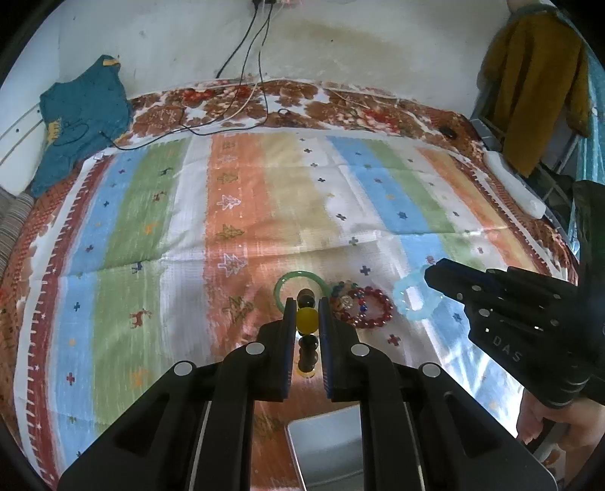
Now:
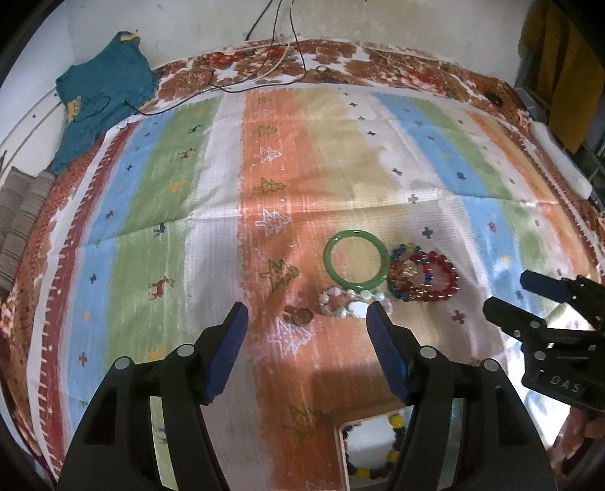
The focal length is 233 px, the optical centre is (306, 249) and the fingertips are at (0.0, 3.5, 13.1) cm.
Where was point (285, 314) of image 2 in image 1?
[243, 341]
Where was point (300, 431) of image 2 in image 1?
[261, 434]
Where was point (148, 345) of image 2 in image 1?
[131, 368]
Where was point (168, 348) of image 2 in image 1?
[149, 370]
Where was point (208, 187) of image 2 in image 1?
[178, 231]
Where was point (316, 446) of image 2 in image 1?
[276, 448]
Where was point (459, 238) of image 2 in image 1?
[395, 273]
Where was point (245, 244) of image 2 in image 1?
[209, 284]
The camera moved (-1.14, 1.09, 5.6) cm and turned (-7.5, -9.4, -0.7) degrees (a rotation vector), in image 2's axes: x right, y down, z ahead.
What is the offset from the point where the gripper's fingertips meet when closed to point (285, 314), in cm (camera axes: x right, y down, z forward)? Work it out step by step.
In image 1: (243, 341)
Lens distortion: small
Without the rotation = (243, 341) rotated by (7.5, 9.4, 0.7) degrees = (284, 305)
Parallax in y = 305 - 314 = -9 px, too small to triangulate
Estimated depth: about 21.5 cm
Right of the camera: about -2.0 cm
Down from the camera: about 6.3 cm
From the fingertips = (right, down, depth) - fingertips = (-2.0, 6.3, 21.5) - (0.0, 3.5, 13.1) = (-2.0, 2.8, 8.4) cm
Would closing now pinch that exact spot? no
